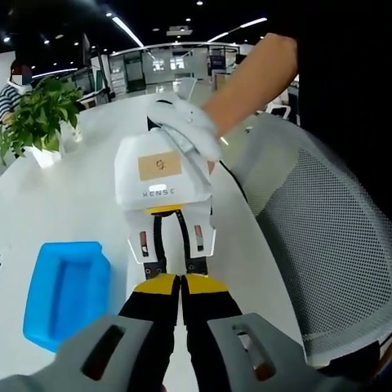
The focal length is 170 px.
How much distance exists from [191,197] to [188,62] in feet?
20.571

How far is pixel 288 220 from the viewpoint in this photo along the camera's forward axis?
263 millimetres

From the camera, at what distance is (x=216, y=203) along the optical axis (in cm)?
32.6

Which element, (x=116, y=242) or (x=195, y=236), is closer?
(x=195, y=236)

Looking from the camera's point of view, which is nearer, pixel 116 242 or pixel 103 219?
pixel 116 242

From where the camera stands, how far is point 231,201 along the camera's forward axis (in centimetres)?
32.9

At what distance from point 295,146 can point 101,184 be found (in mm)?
435

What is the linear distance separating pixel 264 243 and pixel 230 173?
192mm

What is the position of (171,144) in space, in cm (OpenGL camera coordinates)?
(-1.4, 3.1, -10.2)

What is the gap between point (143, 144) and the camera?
3.99 inches

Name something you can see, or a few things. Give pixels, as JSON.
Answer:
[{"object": "grey mesh chair", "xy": [323, 237]}]

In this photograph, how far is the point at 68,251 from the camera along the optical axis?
20.4 centimetres

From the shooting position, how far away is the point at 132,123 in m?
0.720

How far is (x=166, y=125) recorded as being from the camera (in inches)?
4.08

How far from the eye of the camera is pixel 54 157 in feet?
1.612

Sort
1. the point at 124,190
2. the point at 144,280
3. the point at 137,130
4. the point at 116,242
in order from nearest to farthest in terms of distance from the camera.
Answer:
the point at 124,190, the point at 144,280, the point at 116,242, the point at 137,130

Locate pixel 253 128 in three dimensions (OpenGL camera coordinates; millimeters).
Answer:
(127, 144, -338)

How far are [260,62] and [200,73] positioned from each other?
19.956ft
